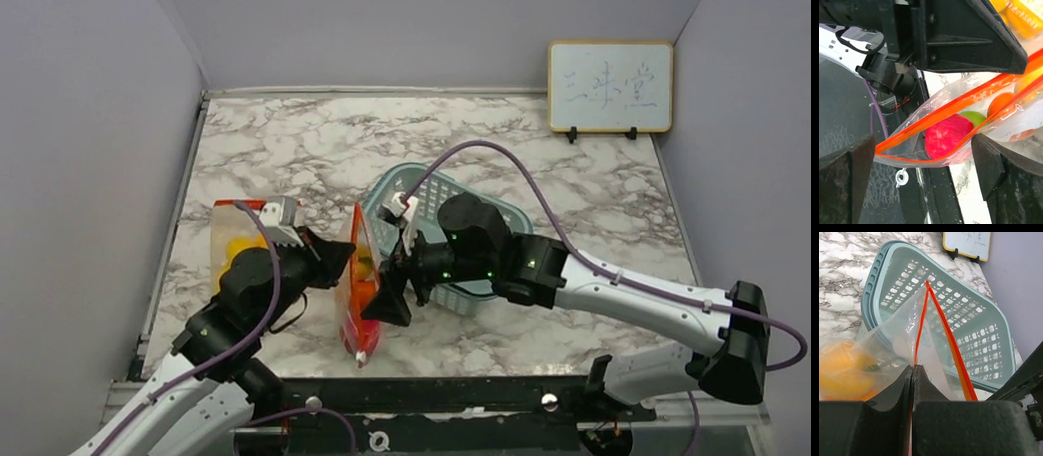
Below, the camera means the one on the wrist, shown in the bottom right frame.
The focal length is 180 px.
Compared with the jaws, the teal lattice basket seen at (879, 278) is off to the left.
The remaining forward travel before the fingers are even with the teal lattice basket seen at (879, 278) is 13 centimetres.
